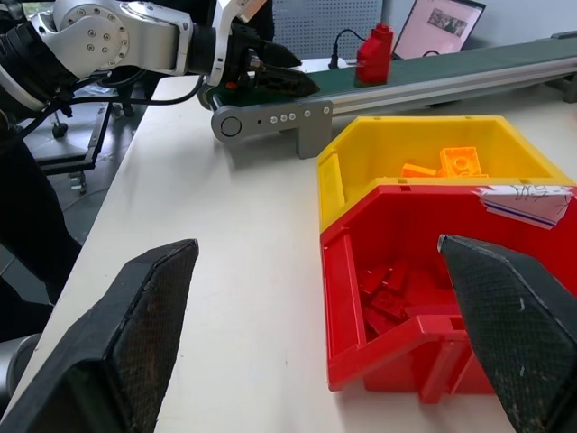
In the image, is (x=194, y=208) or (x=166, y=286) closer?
(x=166, y=286)

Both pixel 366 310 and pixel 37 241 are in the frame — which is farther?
pixel 37 241

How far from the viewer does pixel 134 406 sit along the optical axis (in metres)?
0.063

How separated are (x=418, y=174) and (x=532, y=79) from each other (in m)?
0.313

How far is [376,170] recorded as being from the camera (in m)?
0.351

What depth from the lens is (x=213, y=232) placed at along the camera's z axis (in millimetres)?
323

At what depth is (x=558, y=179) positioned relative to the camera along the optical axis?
9.25 inches

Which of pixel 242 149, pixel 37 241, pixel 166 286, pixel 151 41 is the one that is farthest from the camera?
pixel 37 241

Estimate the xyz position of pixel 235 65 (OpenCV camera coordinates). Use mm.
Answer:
(-48, -150, 352)

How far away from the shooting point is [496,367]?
0.076m

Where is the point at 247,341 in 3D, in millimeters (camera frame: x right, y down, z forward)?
(-24, 83, 235)

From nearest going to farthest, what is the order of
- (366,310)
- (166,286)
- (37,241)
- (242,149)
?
(166,286)
(366,310)
(242,149)
(37,241)

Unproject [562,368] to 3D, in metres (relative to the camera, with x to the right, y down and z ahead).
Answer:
(0.047, 0.026, 0.060)

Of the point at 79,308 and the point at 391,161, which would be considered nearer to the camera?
the point at 79,308

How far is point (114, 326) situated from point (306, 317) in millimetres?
197

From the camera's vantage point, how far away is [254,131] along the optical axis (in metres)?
0.377

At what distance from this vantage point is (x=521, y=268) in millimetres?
73

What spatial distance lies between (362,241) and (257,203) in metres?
0.133

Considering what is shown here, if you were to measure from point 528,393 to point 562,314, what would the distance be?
17mm

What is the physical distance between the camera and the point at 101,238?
323mm

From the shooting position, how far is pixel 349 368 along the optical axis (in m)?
0.176

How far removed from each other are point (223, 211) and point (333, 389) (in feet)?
0.679

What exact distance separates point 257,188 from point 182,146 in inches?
5.46
